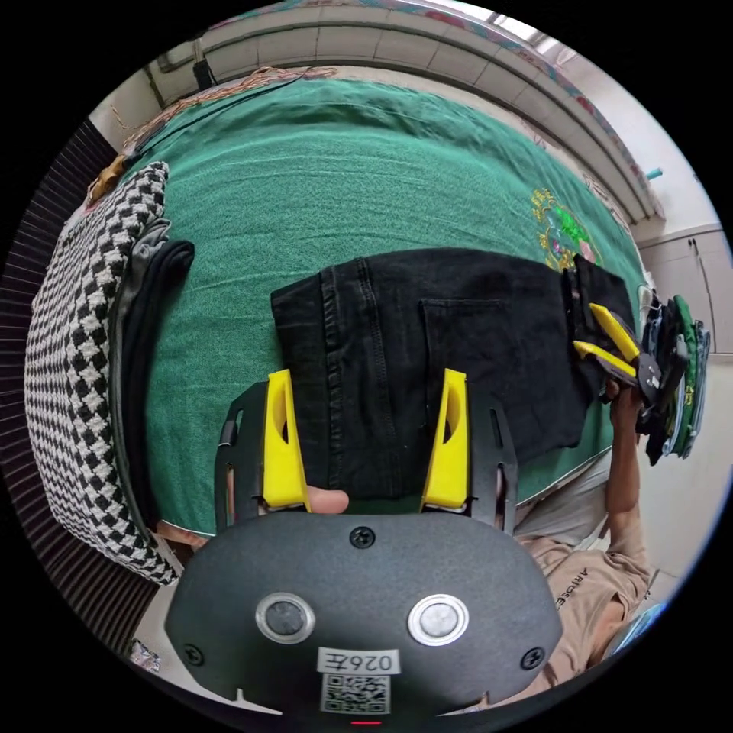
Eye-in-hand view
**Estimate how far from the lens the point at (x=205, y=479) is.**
About 23.8 cm

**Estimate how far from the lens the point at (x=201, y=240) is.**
About 22.7 cm

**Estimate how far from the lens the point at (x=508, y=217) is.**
About 30.5 cm

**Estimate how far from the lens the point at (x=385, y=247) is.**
About 26.8 cm

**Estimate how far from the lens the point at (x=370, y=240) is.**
About 26.6 cm

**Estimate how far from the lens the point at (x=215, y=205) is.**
About 22.5 cm

